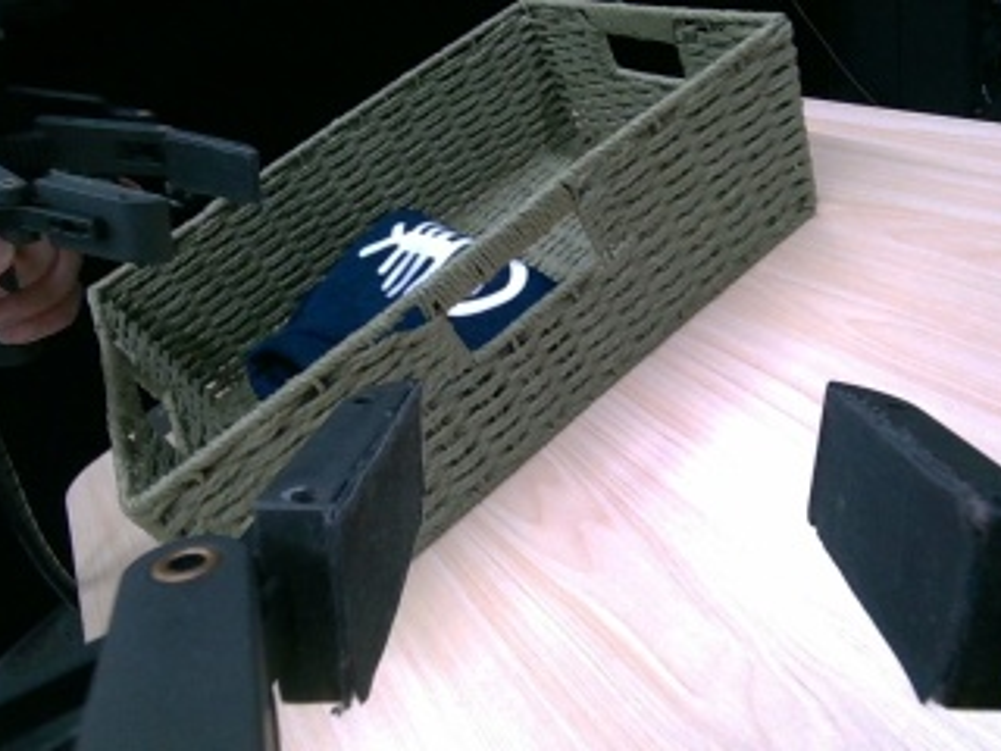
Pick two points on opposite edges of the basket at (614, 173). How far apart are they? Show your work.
Real span ≈ 37.9 cm
Opposite edges: (124, 509), (794, 48)
Span in the image = √((794 - 124)² + (509 - 48)²) = 813 px
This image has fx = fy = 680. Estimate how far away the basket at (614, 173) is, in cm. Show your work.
Distance from the camera = focal length × real span / span in the image = 680 × 37.9 / 813 = 31.7 cm
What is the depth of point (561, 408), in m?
0.365
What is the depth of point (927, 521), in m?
0.073
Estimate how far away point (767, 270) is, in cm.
39.7
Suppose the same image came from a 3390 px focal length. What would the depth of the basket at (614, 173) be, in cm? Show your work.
Distance from the camera = focal length × real span / span in the image = 3390 × 37.9 / 813 = 158.0 cm
